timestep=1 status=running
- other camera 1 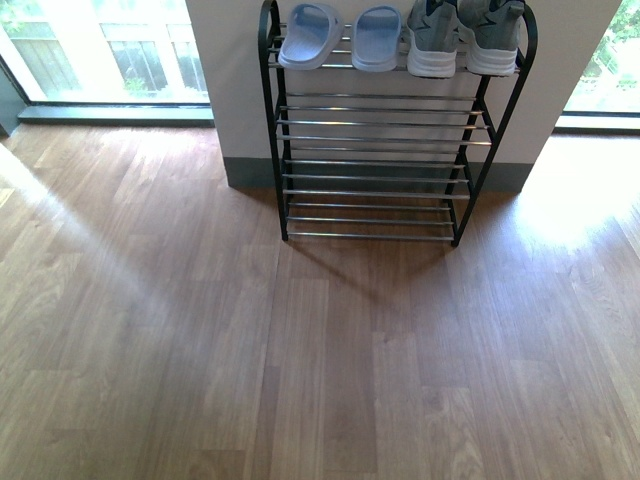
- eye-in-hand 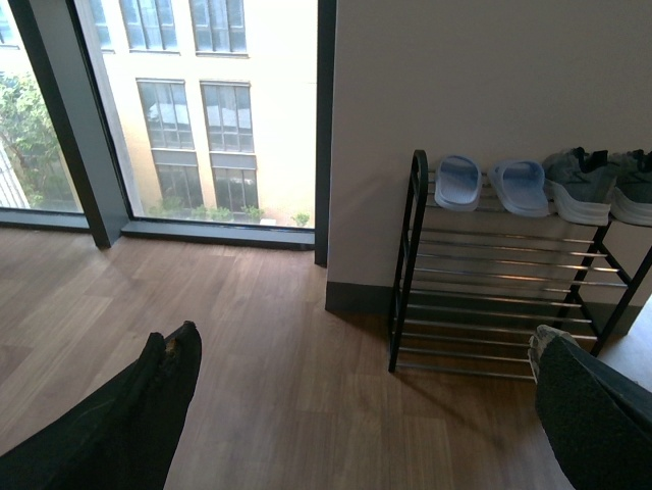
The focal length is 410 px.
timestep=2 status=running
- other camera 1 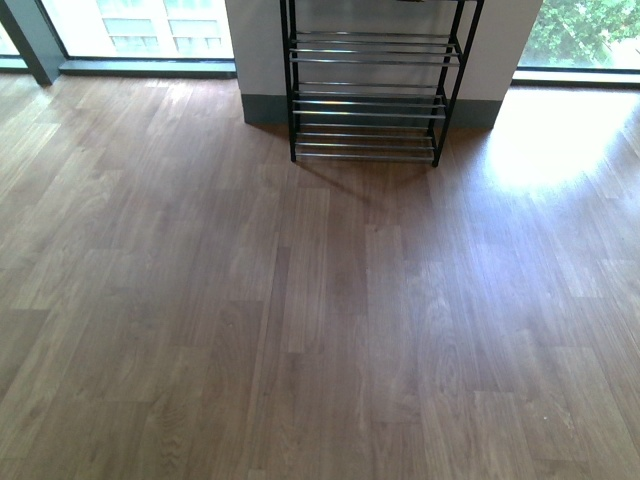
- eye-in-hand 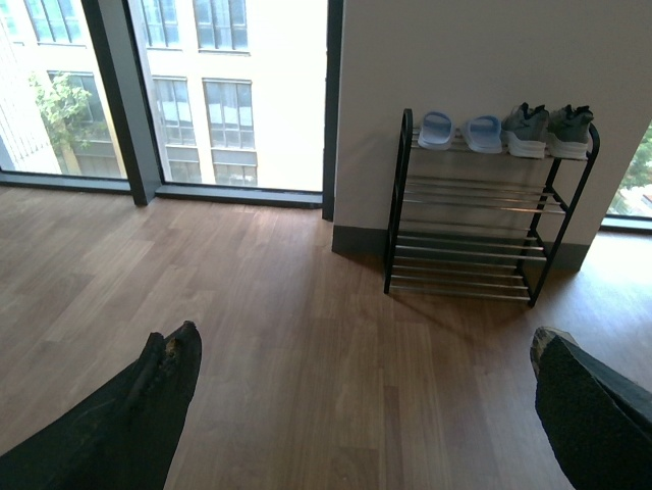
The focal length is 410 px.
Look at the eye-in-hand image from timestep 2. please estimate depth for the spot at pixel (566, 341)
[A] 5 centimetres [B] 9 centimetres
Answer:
B
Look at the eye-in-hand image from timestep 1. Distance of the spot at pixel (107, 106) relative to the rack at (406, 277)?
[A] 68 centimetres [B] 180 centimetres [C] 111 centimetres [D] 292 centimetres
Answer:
C
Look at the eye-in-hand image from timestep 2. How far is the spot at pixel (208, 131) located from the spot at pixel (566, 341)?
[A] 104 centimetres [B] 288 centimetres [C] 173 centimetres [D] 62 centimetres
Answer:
C
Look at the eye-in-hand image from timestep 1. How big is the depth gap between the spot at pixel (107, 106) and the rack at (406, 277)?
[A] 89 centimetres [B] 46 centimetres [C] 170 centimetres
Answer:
B
